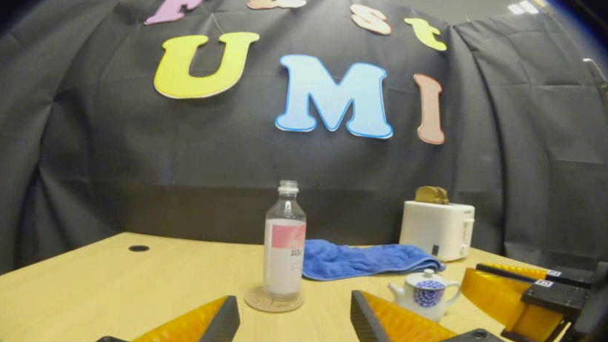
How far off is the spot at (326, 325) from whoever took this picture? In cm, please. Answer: 26.1
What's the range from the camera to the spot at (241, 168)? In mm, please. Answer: 651
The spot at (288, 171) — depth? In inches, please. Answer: 26.4
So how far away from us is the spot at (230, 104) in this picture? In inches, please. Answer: 26.0
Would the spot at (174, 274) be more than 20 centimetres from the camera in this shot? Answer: yes
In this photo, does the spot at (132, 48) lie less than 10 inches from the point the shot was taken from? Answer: no
